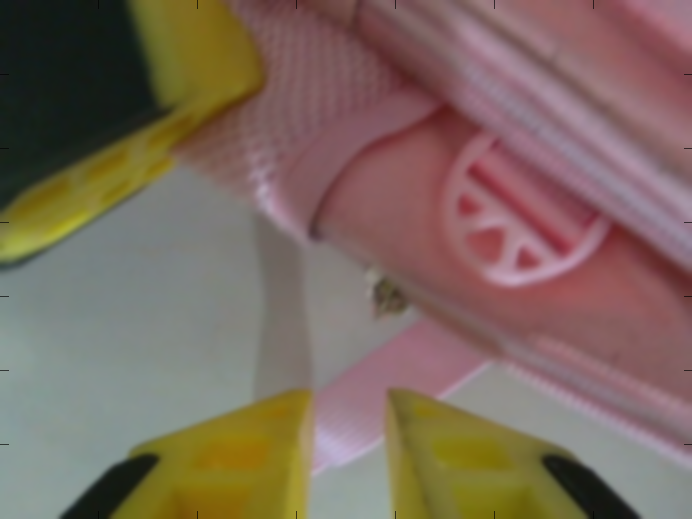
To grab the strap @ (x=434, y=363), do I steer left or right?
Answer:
right
